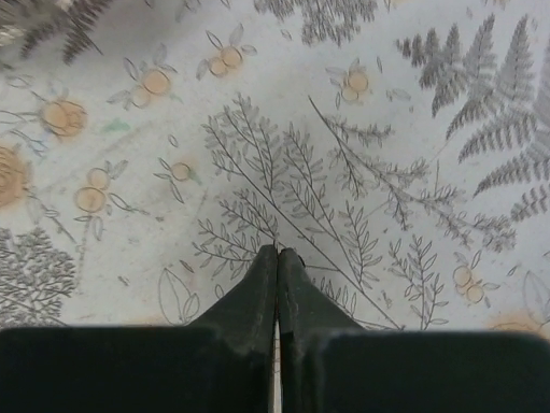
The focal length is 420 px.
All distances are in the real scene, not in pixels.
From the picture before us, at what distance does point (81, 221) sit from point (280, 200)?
0.290ft

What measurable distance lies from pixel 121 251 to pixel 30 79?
8.7 centimetres

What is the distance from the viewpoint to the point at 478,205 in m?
0.20

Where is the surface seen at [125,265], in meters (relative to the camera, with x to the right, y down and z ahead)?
(-0.066, 0.026, 0.186)

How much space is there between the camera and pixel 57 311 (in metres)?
0.18

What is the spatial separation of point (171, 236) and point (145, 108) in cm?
5.9

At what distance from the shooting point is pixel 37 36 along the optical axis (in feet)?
0.62

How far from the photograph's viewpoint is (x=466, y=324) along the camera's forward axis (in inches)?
7.72

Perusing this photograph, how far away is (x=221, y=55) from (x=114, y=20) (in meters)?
0.05

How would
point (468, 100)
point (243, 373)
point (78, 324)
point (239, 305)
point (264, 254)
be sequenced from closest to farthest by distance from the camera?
point (243, 373) < point (239, 305) < point (264, 254) < point (78, 324) < point (468, 100)

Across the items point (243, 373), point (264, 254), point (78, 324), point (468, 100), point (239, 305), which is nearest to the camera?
point (243, 373)

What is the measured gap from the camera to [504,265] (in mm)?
199

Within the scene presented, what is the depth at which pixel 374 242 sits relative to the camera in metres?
0.20

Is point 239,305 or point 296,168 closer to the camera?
point 239,305

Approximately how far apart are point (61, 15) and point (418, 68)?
0.17 meters

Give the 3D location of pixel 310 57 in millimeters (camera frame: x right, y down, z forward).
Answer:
(17, -70, 199)

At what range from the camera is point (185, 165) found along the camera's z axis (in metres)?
0.19

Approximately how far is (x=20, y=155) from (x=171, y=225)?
0.07 metres

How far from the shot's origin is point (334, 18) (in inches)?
7.90

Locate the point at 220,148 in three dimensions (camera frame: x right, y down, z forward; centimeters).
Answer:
(-2.5, -2.6, 19.3)

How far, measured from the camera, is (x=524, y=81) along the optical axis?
0.677 ft

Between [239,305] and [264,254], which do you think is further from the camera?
[264,254]
